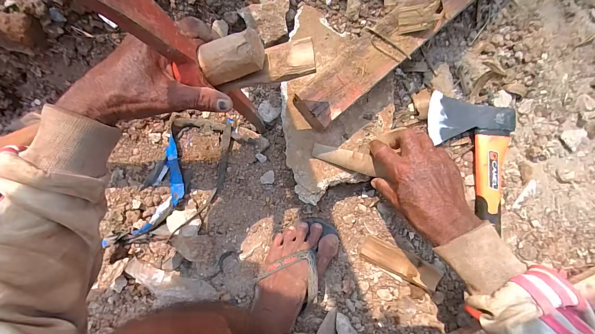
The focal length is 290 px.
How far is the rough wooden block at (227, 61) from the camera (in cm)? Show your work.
Edge pixels: (200, 67), (263, 46)
Physical span: about 6.8 cm
Apparent span = sqrt((263 - 200)^2 + (67 - 46)^2) = 66 px
Depth = focal length * physical span / apparent span = 290 * 6.8 / 66 = 29.9 cm
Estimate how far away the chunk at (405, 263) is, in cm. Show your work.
Edge pixels: (360, 243), (439, 282)
Physical span: about 14.8 cm
Apparent span = sqrt((439 - 360)^2 + (282 - 243)^2) = 88 px
Depth = focal length * physical span / apparent span = 290 * 14.8 / 88 = 48.8 cm
